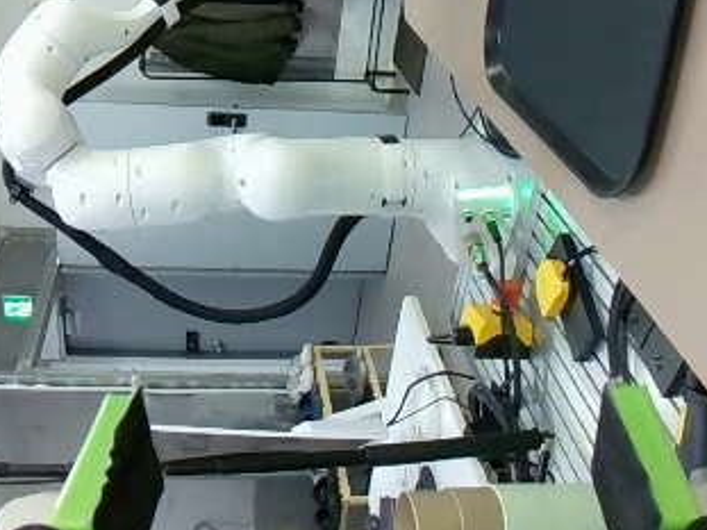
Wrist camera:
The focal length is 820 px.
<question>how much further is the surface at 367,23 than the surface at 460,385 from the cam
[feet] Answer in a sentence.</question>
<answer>The extra depth of the surface at 367,23 over the surface at 460,385 is 10.3 feet.</answer>
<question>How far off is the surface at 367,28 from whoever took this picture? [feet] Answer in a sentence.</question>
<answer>Relative to the camera, the surface at 367,28 sits at a depth of 14.5 feet.</answer>
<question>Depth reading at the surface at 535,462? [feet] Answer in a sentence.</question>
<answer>Along the camera's viewing axis, the surface at 535,462 is 3.5 feet out.</answer>
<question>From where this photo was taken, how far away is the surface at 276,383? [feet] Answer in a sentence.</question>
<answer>Relative to the camera, the surface at 276,383 sits at a depth of 13.5 feet.</answer>
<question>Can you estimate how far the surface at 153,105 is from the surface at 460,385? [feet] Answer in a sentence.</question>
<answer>The real-world distance between the surface at 460,385 and the surface at 153,105 is approximately 10.9 feet.</answer>
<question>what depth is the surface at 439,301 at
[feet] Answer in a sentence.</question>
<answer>Relative to the camera, the surface at 439,301 sits at a depth of 13.1 feet.</answer>
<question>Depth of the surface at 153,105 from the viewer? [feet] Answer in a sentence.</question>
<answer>The picture puts the surface at 153,105 at a depth of 13.7 feet.</answer>
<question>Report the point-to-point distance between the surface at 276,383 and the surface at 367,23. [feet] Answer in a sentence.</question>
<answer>The straight-line distance between the surface at 276,383 and the surface at 367,23 is 6.6 feet.</answer>
